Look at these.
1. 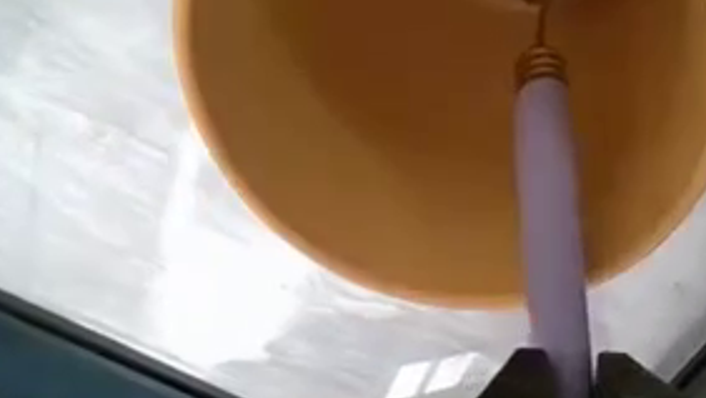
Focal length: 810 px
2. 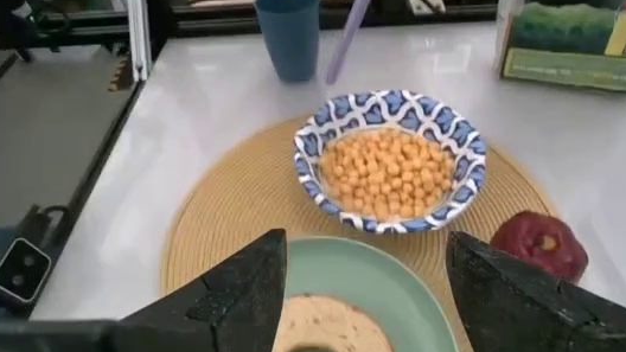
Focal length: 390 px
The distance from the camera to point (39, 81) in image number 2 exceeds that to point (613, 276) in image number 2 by 175 centimeters.
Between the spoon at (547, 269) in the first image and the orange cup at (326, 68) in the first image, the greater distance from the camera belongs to the orange cup.
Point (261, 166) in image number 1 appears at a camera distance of 13 centimeters.
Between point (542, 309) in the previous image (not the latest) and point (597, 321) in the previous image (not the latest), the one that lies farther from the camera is point (597, 321) in the previous image (not the latest).
